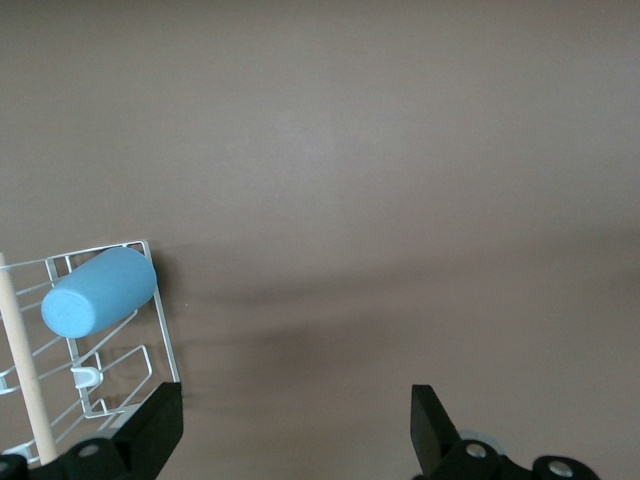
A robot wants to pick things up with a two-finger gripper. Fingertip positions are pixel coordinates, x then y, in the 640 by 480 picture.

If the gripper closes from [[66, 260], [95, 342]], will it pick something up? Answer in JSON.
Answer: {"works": true}

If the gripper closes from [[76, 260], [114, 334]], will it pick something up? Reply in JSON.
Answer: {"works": true}

